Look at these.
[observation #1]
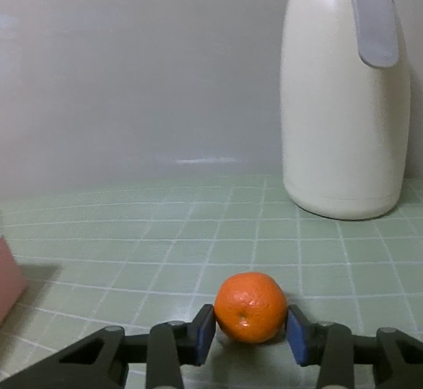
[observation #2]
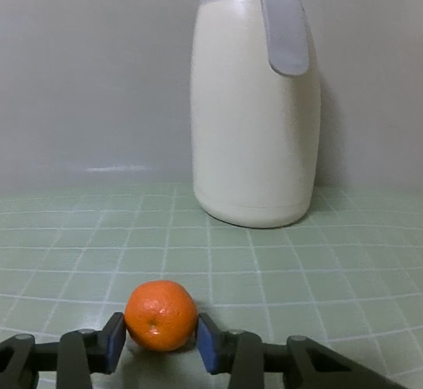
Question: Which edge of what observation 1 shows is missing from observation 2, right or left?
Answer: Left

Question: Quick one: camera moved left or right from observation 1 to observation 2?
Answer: Right

